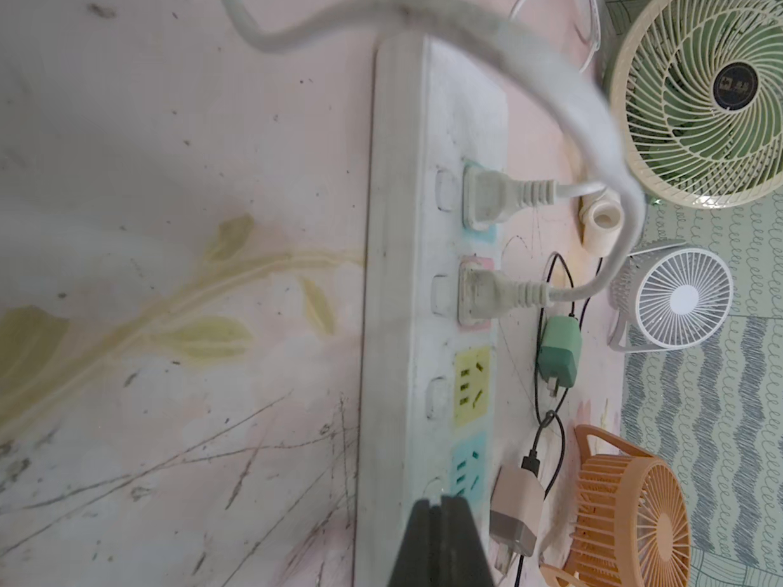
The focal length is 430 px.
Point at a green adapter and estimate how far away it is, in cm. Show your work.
Pixel: (559, 353)
Edge pixels: (553, 389), (565, 315)
Size in the image = √((565 - 553)² + (389 - 315)²) = 75 px
Actual size ≈ 6.1 cm
Depth = focal length × actual size / size in the image = 430 × 6.1 / 75 = 35.0 cm
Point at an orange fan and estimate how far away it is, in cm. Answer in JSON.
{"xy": [631, 549], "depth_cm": 36.6}
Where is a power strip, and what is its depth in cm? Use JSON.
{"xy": [441, 107], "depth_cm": 18.0}
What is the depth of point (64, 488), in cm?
10.6
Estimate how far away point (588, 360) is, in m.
0.53
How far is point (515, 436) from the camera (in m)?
0.34
